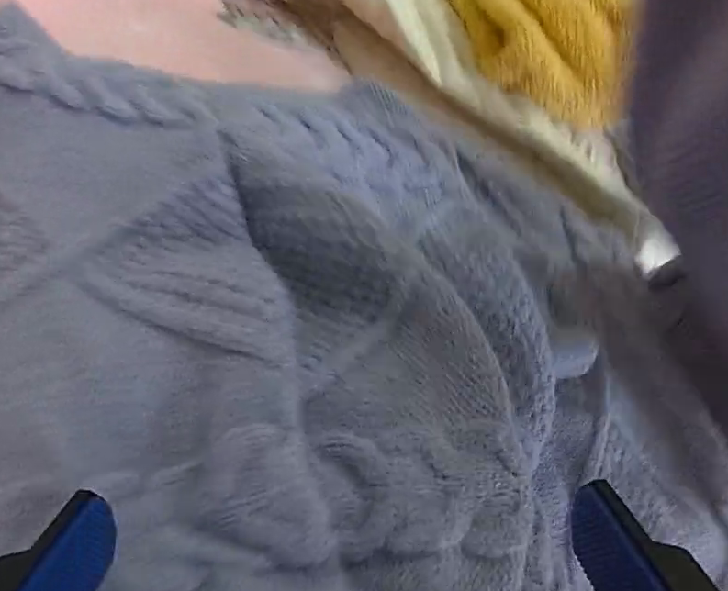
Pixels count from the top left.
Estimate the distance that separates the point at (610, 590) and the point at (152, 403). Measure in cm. 12.3 cm.
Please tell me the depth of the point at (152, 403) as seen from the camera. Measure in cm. 14.7 cm.
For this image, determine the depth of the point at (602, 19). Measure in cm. 36.8 cm.
